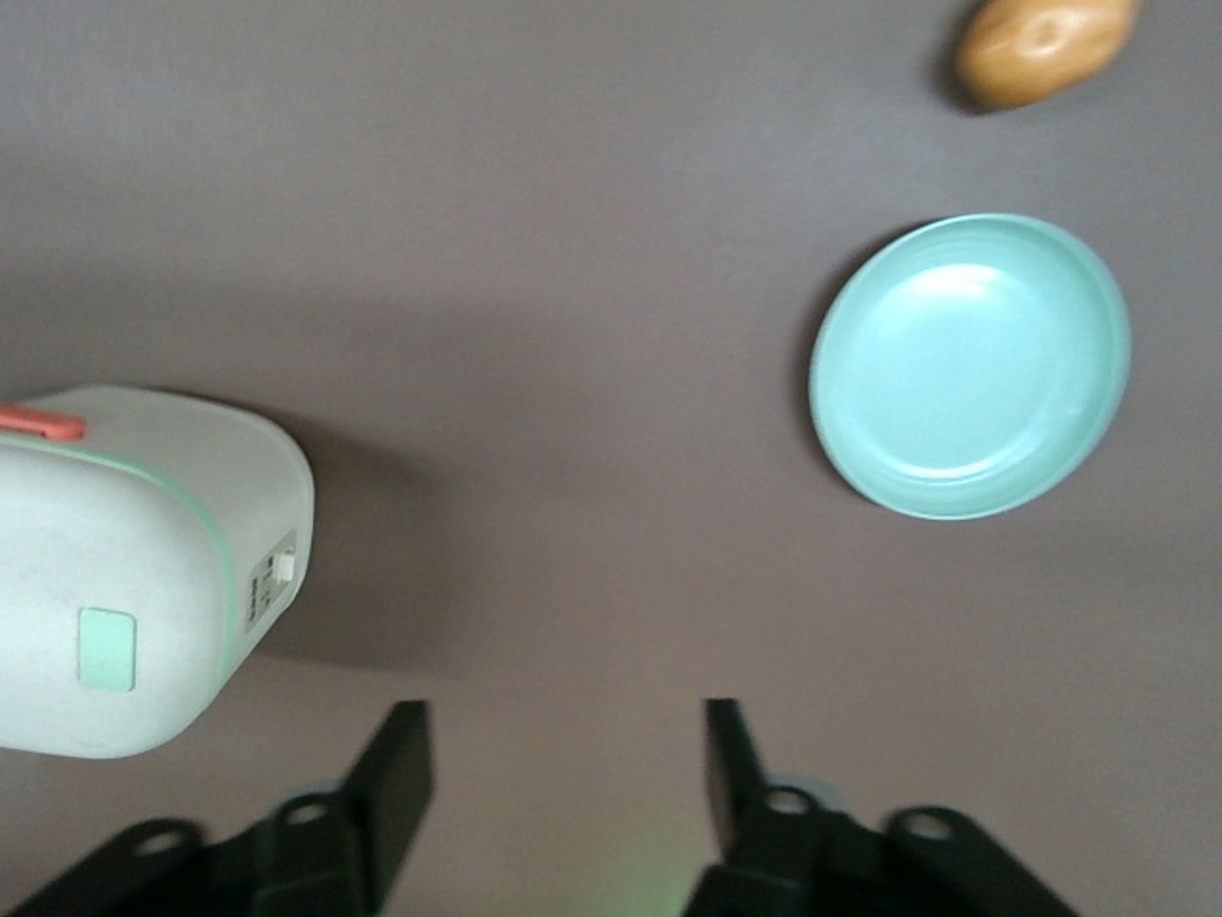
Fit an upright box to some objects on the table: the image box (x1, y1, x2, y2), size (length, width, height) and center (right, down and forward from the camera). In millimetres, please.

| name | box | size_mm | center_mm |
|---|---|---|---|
| turquoise plate | [810, 214, 1130, 520] | [197, 193, 20] | [229, -56, 478] |

